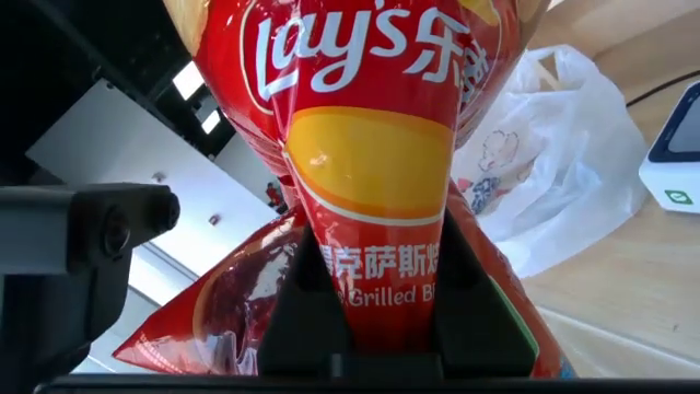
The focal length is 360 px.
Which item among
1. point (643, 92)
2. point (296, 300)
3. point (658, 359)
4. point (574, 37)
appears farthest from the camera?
point (574, 37)

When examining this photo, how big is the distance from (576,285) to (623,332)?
0.232 feet

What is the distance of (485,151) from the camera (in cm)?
63.7

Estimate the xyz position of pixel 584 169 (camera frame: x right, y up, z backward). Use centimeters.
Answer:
(23.7, 2.5, -35.8)

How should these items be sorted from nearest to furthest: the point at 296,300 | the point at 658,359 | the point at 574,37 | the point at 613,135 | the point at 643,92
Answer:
the point at 296,300 → the point at 658,359 → the point at 613,135 → the point at 643,92 → the point at 574,37

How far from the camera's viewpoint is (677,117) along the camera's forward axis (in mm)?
338

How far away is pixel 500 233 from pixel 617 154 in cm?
13.9

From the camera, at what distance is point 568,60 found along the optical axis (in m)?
0.507

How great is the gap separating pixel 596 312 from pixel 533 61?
1.288 feet

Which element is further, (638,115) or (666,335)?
(638,115)

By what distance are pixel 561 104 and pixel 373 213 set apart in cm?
57.7

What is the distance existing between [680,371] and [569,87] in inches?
15.82

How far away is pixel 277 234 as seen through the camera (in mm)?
116

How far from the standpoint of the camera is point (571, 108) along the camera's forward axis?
1.314ft

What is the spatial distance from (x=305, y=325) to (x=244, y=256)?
0.049 m

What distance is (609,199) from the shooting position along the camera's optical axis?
0.367 meters

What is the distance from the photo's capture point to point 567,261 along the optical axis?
1.353 ft

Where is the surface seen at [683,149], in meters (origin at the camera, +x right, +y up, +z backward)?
(0.297, 0.040, -0.317)

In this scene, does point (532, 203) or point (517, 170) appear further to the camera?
point (517, 170)

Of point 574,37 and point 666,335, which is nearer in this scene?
point 666,335

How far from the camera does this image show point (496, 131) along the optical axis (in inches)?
24.89

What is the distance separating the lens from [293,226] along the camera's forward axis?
0.116 meters

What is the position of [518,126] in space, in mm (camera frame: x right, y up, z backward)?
(290, 116, -610)
